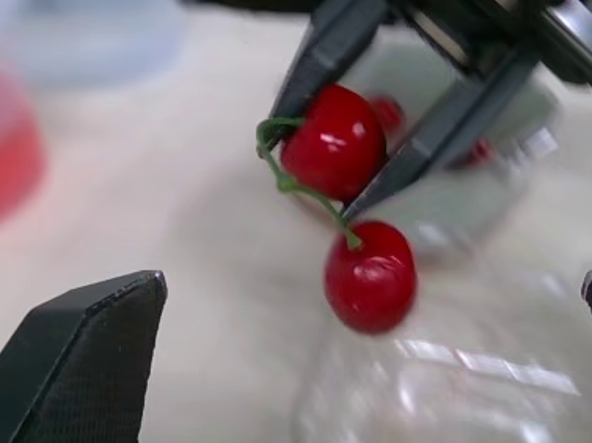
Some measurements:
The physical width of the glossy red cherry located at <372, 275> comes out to 2.3 cm.
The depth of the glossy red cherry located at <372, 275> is 15.2 cm.
